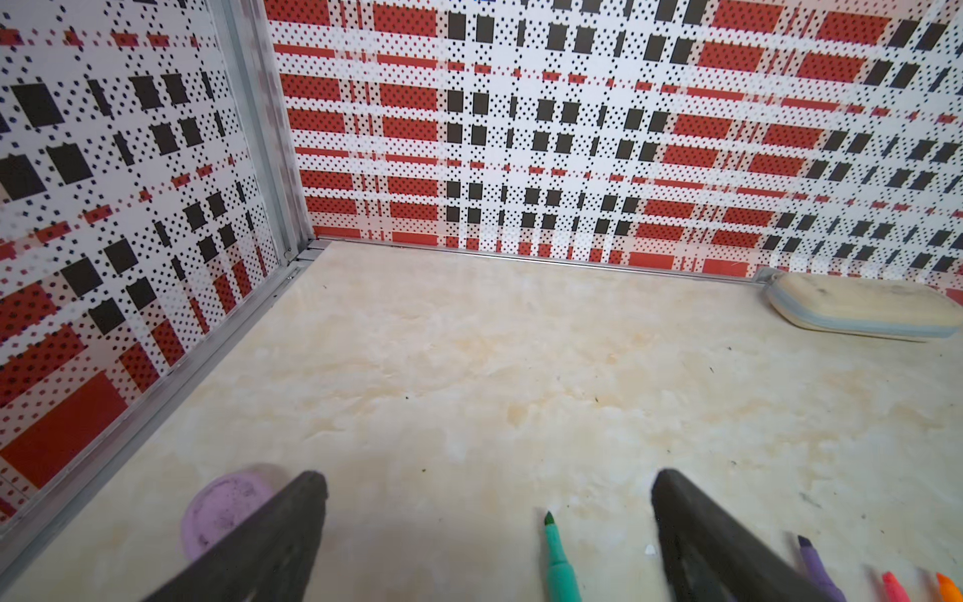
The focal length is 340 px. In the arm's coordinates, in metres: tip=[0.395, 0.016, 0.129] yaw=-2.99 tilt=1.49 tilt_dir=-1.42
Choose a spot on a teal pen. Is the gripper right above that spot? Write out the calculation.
Teal pen: at (567, 582)
Spot straight below the gripper: below the picture
Error right in the picture: about 0.048 m
Error up in the picture: about 0.021 m
Picture right, in the arm's axes = (cos(yaw), sin(yaw)) = (cos(-2.99), sin(-2.99)) = (-0.989, -0.151)
Picture up, in the arm's axes = (-sin(yaw), cos(yaw)) = (0.151, -0.989)
Move = error right * picture right + error up * picture up = 0.048 * (-0.989, -0.151) + 0.021 * (0.151, -0.989) = (-0.044, -0.028) m
Target = tip + move = (0.395, 0.016) + (-0.044, -0.028) = (0.351, -0.012) m
Length of the move = sqrt((-0.044)^2 + (-0.028)^2) = 0.052 m
Lined up (within 0.02 m)? 0.052 >= 0.02, so no
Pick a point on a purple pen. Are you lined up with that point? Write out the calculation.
Purple pen: at (810, 557)
Spot straight below the gripper: below the picture
Error right in the picture: about 0.193 m
Error up in the picture: about 0.036 m
Picture right, in the arm's axes = (cos(yaw), sin(yaw)) = (cos(-2.99), sin(-2.99)) = (-0.989, -0.151)
Picture up, in the arm's axes = (-sin(yaw), cos(yaw)) = (0.151, -0.989)
Move = error right * picture right + error up * picture up = 0.193 * (-0.989, -0.151) + 0.036 * (0.151, -0.989) = (-0.185, -0.065) m
Target = tip + move = (0.395, 0.016) + (-0.185, -0.065) = (0.210, -0.049) m
Length of the move = sqrt((-0.185)^2 + (-0.065)^2) = 0.196 m
Lined up (within 0.02 m)? 0.196 >= 0.02, so no
